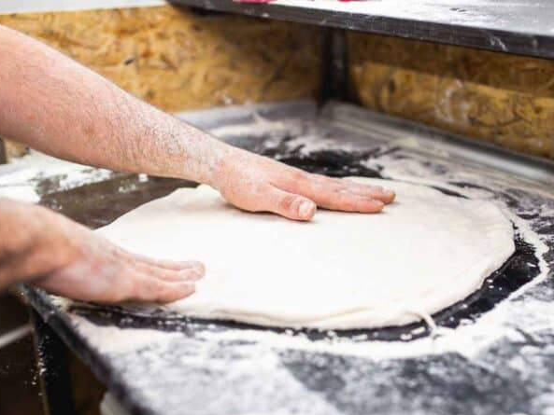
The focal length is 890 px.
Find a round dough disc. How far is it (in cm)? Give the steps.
Pixel: (322, 255)
Endpoints: (102, 232), (506, 258)
Size in the image = √((506 - 102)² + (258 - 232)²) = 405 px
Real size ≈ 40.3 cm
Depth = focal length · real size / size in the image = 890 · 40.3 / 405 = 88.6 cm
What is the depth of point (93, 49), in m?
1.25
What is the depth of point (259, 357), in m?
0.75
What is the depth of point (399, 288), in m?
0.82
